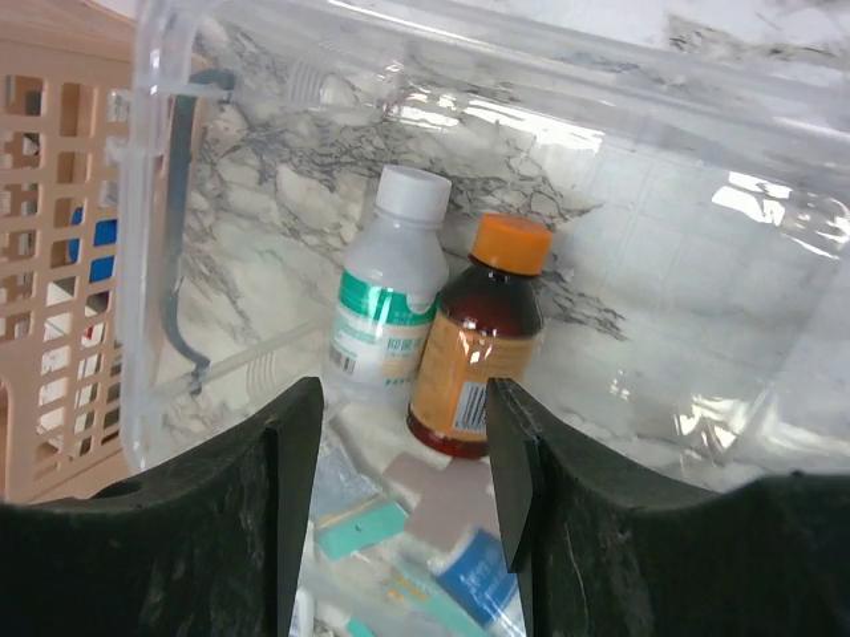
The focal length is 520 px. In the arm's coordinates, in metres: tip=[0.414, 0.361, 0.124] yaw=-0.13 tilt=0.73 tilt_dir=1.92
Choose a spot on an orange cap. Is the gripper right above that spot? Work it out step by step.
Orange cap: at (511, 244)
Spot straight below the gripper: (466, 332)
Offset right in the image ≈ 0.015 m
Offset up in the image ≈ 0.033 m
Image right, in the arm's axes = (cos(yaw), sin(yaw)) = (cos(-0.13), sin(-0.13)) = (0.992, -0.130)
Image up, in the arm's axes = (-sin(yaw), cos(yaw)) = (0.130, 0.992)
Move = offset right × image right + offset up × image up = 0.015 × (0.992, -0.130) + 0.033 × (0.130, 0.992) = (0.019, 0.031) m
Goal = tip + move = (0.414, 0.361) + (0.019, 0.031) = (0.433, 0.392) m
Length of the move = √(0.019² + 0.031²) = 0.036 m
Lined up (within 0.02 m)? 0.036 ≥ 0.02, so no
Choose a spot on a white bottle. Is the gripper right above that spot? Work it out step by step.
White bottle: at (383, 285)
Spot straight below the gripper: (466, 332)
Offset right in the image ≈ -0.034 m
Offset up in the image ≈ 0.017 m
Image right, in the arm's axes = (cos(yaw), sin(yaw)) = (cos(-0.13), sin(-0.13)) = (0.992, -0.130)
Image up, in the arm's axes = (-sin(yaw), cos(yaw)) = (0.130, 0.992)
Move = offset right × image right + offset up × image up = -0.034 × (0.992, -0.130) + 0.017 × (0.130, 0.992) = (-0.032, 0.021) m
Goal = tip + move = (0.414, 0.361) + (-0.032, 0.021) = (0.382, 0.382) m
Length of the move = √((-0.032)² + 0.021²) = 0.038 m
Lined up (within 0.02 m)? 0.038 ≥ 0.02, so no
